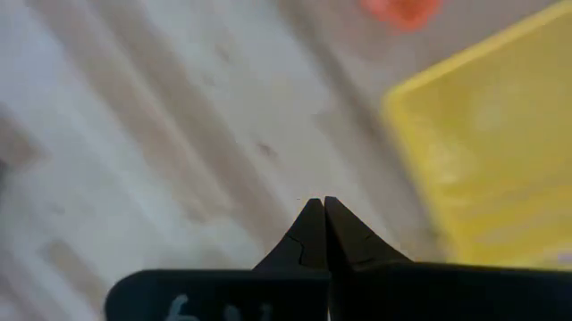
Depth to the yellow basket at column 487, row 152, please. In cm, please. 23.4 cm.
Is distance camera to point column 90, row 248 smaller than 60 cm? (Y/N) Y.
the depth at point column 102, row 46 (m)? 0.252 m.
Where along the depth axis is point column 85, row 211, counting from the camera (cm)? 29.9 cm.
